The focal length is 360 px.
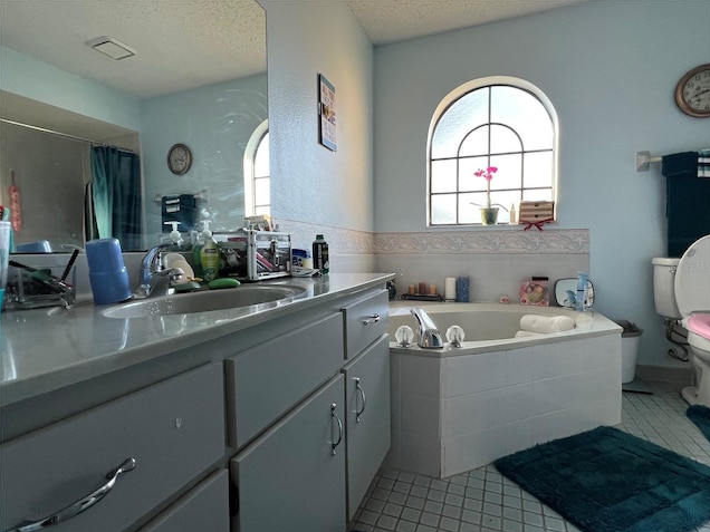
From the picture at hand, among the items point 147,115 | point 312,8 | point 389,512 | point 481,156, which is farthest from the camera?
point 481,156

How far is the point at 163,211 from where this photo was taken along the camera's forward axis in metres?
1.20

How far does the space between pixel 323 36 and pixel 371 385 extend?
6.44 feet

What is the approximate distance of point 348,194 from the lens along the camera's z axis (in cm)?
254

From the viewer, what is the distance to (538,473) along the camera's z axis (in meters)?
1.51

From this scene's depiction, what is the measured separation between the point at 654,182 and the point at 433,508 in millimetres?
2498

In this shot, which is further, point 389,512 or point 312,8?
point 312,8

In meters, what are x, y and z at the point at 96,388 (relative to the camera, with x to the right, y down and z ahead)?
(-0.30, 0.14, 0.42)

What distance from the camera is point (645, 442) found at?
5.60 feet

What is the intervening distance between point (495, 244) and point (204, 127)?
7.06 ft

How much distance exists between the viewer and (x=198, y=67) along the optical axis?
131 cm

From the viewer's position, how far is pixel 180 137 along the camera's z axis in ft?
4.09

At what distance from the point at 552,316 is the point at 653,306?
813 millimetres

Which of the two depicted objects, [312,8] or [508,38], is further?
[508,38]

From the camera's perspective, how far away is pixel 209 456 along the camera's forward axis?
567 mm

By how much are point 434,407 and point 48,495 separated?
1.36 metres

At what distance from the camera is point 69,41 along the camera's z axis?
89 centimetres

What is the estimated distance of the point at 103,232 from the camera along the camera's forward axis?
0.98 m

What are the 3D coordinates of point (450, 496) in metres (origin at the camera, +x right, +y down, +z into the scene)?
(0.37, 0.90, 1.41)

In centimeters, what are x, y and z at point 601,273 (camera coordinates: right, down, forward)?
(172, 5, 254)

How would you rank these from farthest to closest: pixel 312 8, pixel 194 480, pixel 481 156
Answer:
pixel 481 156 > pixel 312 8 > pixel 194 480

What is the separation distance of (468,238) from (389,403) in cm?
166

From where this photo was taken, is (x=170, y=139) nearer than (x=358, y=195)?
Yes
